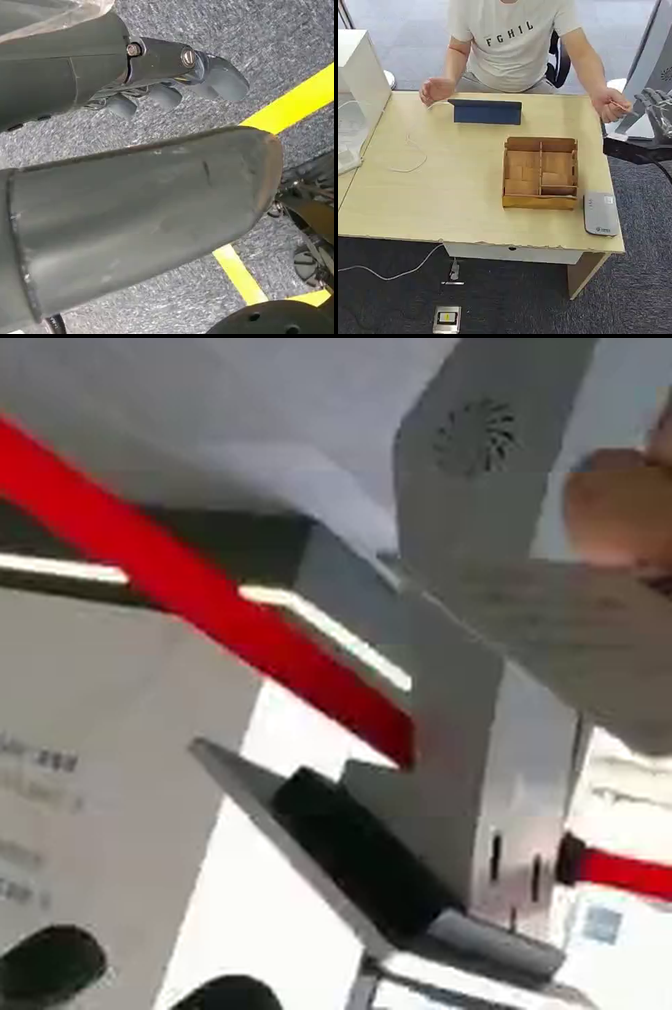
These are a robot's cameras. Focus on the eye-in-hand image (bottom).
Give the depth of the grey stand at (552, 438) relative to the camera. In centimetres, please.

113.5

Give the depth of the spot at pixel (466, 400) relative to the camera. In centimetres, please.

121.8

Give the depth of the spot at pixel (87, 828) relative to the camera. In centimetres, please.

296.3

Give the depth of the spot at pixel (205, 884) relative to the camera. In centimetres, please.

280.6

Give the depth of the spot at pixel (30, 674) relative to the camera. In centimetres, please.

322.0

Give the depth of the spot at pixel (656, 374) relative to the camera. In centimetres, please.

129.1

